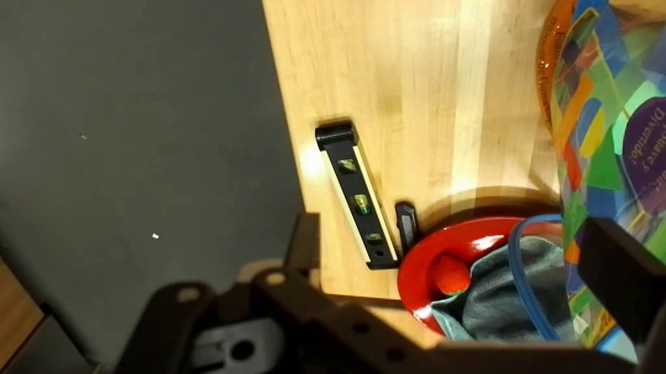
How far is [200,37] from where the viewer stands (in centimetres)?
157.8

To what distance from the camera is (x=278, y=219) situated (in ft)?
6.73

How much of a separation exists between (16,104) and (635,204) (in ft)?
7.33

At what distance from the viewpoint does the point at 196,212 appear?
7.020 feet

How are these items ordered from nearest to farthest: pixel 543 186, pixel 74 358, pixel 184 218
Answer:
pixel 543 186, pixel 184 218, pixel 74 358

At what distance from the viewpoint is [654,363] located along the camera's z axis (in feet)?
0.25

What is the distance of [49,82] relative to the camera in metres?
1.84

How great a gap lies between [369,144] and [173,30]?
4.226ft

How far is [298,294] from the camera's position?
0.11 metres

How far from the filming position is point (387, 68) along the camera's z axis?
454 mm

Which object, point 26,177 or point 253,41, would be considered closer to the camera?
point 253,41

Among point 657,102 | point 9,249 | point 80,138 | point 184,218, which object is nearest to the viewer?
point 657,102

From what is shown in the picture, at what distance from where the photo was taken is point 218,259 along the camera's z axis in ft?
7.64

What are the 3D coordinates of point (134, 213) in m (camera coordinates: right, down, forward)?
(-0.899, 0.122, 2.240)

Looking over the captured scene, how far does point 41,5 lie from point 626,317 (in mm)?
1944

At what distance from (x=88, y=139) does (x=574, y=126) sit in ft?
6.70

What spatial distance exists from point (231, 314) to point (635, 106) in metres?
0.23

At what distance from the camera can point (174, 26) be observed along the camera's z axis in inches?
61.93

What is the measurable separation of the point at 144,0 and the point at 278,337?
1.66 m

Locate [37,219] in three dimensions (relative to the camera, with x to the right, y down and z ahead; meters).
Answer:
(-1.427, 0.155, 2.421)

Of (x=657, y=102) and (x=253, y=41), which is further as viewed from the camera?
(x=253, y=41)

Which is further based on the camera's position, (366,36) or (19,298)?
(19,298)

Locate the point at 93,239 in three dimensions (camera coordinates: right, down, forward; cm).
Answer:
(-116.8, 25.7, 243.5)
